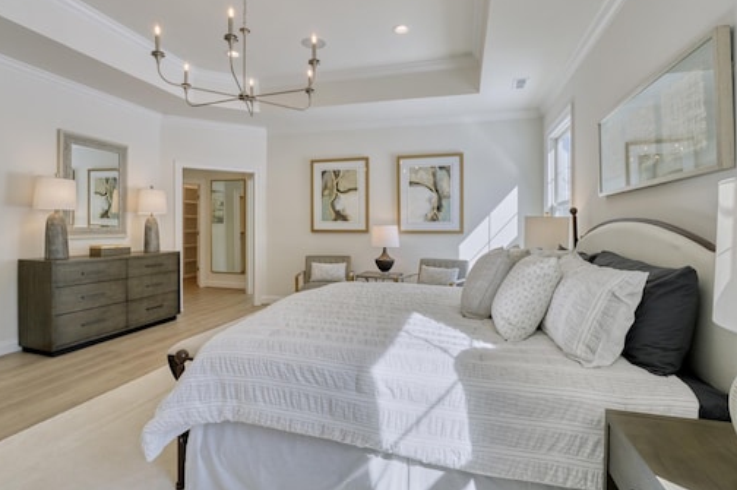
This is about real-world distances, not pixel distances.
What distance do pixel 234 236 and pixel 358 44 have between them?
15.7ft

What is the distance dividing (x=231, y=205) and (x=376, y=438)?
665 cm

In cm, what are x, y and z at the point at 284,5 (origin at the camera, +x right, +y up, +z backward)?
(-67, 191, -301)

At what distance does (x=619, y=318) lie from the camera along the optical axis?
4.87ft

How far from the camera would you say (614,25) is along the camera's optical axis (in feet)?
7.78

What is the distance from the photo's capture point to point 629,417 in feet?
4.00

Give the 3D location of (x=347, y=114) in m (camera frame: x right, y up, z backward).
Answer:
(-0.27, 1.64, -4.86)

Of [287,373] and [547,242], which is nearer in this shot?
[287,373]

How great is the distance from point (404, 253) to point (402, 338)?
3529 millimetres

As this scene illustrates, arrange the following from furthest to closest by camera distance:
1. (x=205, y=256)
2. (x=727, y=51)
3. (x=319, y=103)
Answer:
(x=205, y=256) → (x=319, y=103) → (x=727, y=51)

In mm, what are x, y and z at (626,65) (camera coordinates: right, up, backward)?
(1461, 1027, -2239)

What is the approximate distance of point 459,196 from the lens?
16.3 feet

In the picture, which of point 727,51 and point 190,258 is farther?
point 190,258

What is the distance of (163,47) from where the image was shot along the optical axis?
148 inches

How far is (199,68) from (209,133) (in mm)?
1110

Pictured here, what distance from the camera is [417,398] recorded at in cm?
149

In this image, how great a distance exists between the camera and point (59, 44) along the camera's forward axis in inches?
115

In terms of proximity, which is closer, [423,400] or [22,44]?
[423,400]

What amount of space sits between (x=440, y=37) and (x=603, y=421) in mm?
3345

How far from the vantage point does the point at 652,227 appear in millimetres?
1824

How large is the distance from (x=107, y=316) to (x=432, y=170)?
13.0ft

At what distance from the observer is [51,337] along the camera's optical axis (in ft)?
11.2

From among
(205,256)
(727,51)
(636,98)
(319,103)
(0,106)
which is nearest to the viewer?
(727,51)
